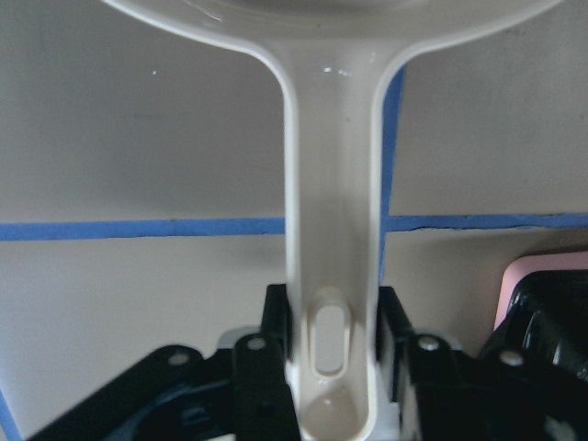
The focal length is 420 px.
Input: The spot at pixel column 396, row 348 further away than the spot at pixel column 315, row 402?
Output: no
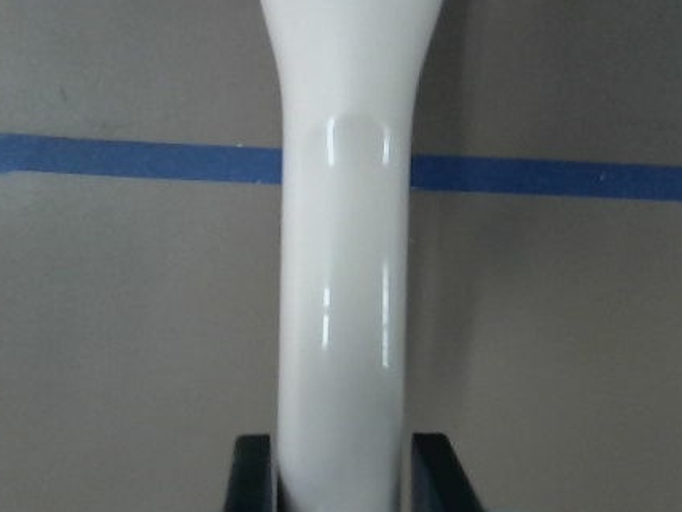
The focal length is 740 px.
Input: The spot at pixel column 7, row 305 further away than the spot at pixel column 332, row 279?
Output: yes
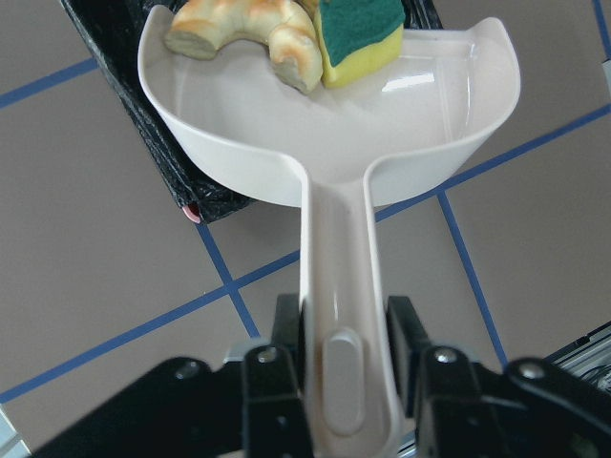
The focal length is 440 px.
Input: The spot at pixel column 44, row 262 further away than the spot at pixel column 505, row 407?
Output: yes
